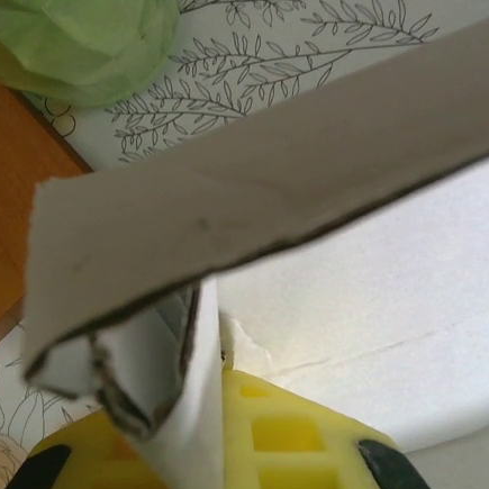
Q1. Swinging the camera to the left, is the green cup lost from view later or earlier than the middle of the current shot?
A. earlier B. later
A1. B

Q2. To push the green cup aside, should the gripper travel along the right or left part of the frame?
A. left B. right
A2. A

